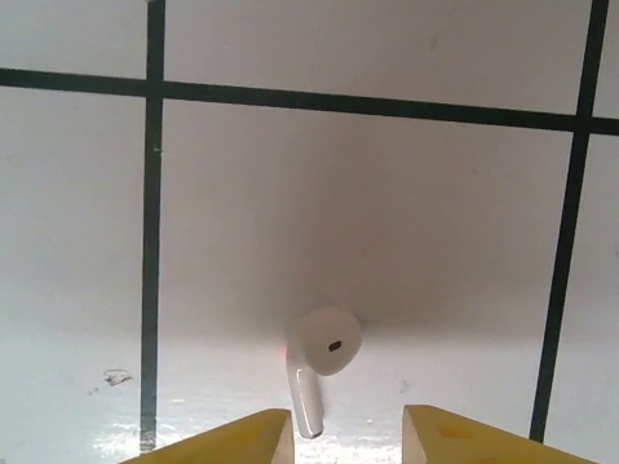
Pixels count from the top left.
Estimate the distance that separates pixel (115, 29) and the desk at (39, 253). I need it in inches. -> ~2.2 inches.
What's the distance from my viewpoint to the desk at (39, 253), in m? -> ~0.124 meters.
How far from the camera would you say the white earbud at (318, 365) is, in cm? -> ~12.6 centimeters.
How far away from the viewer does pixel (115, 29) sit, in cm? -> ~11.7 centimeters.
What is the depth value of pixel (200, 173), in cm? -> ~12.1 centimeters.
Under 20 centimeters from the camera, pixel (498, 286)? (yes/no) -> Yes.
